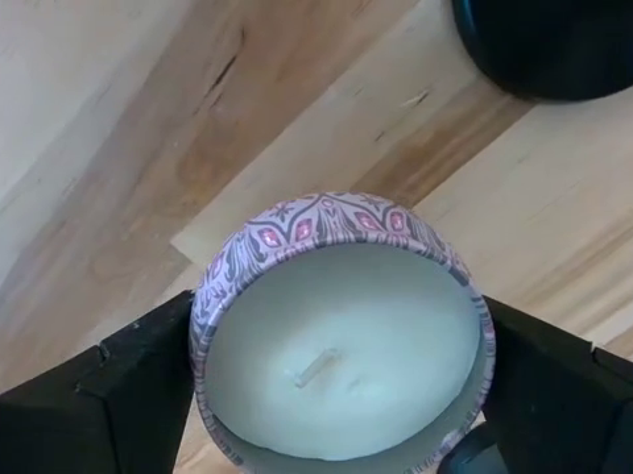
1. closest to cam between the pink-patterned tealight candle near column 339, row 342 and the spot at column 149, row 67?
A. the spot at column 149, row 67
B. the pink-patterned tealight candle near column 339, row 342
B
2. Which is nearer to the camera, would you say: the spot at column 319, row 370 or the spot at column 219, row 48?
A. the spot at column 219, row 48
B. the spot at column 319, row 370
B
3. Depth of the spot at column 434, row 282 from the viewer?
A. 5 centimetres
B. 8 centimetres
B
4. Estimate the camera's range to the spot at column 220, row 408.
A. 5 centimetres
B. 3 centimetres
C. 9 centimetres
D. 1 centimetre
C
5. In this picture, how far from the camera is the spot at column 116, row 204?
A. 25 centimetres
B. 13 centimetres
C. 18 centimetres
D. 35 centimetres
B
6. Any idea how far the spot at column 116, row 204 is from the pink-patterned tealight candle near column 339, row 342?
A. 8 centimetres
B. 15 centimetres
A
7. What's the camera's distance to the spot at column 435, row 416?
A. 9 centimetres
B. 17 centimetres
A
